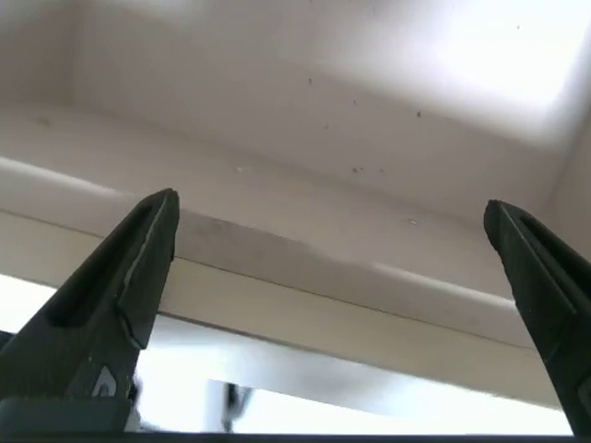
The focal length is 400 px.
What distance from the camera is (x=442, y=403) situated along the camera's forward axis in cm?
13.8

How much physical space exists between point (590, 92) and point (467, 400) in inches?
8.79

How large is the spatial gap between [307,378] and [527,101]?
8.98 inches

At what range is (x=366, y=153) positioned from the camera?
26.3 centimetres

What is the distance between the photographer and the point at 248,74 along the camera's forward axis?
24.4 cm

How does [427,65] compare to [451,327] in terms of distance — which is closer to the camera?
[451,327]

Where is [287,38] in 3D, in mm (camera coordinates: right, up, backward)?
(-5, 108, -236)

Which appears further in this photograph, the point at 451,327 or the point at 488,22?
the point at 488,22

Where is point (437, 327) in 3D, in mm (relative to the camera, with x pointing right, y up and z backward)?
(55, -41, -153)

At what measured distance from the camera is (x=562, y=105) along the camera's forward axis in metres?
0.254

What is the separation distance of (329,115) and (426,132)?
6.5cm

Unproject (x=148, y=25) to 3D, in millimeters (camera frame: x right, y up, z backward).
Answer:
(-85, 114, -232)

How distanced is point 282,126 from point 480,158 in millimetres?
134

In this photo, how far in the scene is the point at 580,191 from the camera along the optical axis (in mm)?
242

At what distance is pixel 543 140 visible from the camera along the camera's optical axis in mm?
263

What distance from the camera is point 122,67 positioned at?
241 millimetres

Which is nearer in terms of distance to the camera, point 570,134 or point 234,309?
point 234,309

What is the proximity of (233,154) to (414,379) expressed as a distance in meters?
0.178

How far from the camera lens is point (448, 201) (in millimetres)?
275

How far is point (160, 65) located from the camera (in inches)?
9.49

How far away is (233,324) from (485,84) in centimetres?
21.9
